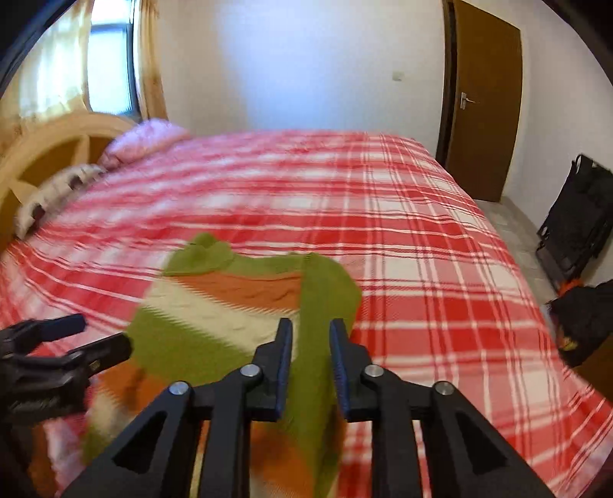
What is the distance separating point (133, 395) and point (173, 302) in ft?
0.314

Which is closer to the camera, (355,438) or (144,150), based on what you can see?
(355,438)

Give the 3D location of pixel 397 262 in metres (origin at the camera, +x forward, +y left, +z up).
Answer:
(0.277, -0.108, 0.002)

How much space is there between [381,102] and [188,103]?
1835mm

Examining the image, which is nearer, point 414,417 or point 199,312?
point 414,417

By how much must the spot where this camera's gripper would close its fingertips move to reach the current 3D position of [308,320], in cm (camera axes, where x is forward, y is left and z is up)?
(3.7, 0.1, -0.4)

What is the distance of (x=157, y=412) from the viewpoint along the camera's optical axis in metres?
0.053

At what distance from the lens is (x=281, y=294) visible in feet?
0.634

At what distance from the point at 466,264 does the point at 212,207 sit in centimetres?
42.6

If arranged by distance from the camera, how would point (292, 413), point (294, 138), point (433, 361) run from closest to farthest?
point (292, 413) → point (433, 361) → point (294, 138)

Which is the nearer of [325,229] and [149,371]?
[149,371]

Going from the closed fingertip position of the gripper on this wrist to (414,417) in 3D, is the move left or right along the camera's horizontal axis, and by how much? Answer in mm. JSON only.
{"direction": "right", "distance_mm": 35}

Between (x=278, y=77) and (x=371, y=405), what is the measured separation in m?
2.243

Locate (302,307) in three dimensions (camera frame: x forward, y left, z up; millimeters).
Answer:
(178, 5, -33)

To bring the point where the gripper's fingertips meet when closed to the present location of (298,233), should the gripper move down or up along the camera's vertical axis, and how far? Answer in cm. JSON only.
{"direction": "up", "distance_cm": 7.9}

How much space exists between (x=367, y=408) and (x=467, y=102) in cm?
225.7

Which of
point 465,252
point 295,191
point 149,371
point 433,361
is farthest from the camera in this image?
point 295,191

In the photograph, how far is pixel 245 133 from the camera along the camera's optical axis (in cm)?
114.1

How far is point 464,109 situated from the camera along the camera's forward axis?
1325mm

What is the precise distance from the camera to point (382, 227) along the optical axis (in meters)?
0.338

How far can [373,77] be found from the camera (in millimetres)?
1450

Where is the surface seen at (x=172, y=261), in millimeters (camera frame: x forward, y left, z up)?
(230, 152, 3)

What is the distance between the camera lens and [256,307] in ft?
0.622

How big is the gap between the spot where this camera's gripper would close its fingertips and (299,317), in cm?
4.3

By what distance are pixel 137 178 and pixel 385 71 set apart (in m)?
1.945

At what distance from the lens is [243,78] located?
1565 mm

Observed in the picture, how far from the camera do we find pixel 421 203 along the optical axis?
15.53 inches
